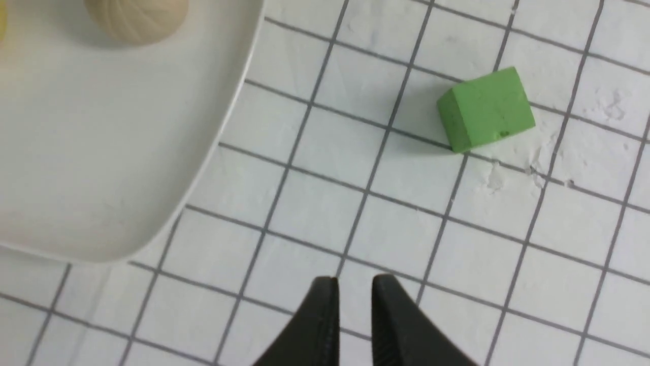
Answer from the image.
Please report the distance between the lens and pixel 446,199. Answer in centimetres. approx. 27.1 centimetres
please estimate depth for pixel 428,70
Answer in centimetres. approx. 27.7 centimetres
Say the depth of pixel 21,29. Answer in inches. approx. 10.4 inches
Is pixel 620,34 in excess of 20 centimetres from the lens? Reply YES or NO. YES
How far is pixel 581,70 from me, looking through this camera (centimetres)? approx. 27.9 centimetres
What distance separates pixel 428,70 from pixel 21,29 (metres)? approx. 0.237 metres
